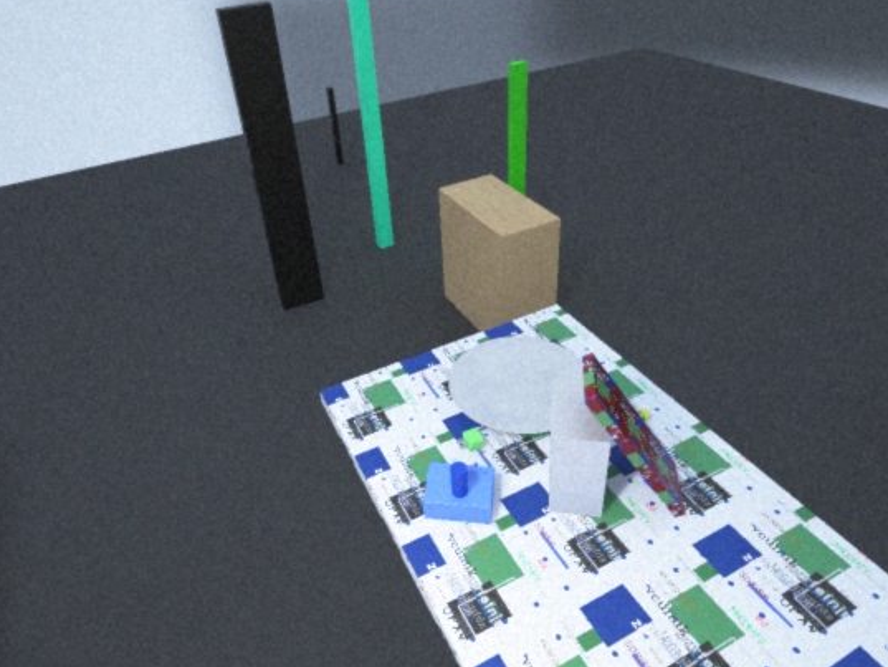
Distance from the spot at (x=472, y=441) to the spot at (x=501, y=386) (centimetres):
15.7 cm
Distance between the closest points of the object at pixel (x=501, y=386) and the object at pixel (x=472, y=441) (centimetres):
1.1 cm
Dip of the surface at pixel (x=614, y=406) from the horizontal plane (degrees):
57 degrees
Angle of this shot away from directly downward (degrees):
52 degrees
